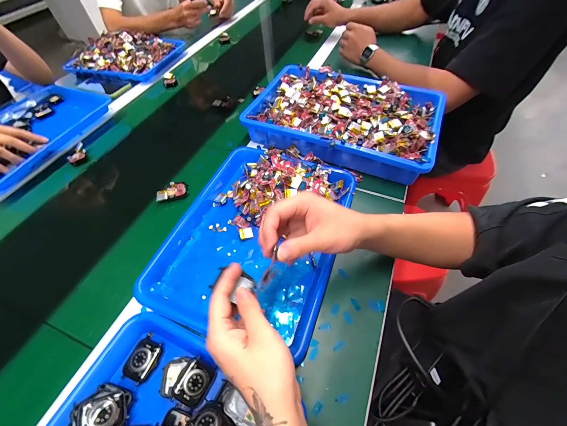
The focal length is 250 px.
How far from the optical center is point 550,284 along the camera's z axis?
24.0cm

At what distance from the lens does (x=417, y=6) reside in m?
0.732

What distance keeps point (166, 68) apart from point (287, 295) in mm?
785

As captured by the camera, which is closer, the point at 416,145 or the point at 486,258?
the point at 486,258

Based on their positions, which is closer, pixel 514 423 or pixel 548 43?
pixel 514 423

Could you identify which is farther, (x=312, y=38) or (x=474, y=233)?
(x=312, y=38)

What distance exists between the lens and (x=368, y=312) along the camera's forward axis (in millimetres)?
345

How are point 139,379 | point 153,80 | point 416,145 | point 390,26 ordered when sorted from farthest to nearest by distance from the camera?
point 390,26 → point 153,80 → point 416,145 → point 139,379

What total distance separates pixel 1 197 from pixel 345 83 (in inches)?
29.71

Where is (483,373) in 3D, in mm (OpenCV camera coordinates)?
(238, 191, 300)

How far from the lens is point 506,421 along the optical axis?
24.9cm

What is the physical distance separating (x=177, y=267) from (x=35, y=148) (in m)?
0.440

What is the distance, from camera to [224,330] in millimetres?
230

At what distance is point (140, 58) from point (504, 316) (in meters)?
1.007

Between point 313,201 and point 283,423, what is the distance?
0.199 meters

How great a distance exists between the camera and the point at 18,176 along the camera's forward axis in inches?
20.24

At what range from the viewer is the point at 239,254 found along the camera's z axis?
1.293 feet

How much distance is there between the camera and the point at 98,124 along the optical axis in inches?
24.38

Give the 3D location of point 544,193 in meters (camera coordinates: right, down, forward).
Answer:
(1.785, -0.133, 1.723)

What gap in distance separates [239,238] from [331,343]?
0.201 metres

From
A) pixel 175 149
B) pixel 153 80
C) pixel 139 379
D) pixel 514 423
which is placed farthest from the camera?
pixel 175 149

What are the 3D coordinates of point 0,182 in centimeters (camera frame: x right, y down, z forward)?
(-56.0, -6.0, 49.9)

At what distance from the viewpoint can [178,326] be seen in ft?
1.046
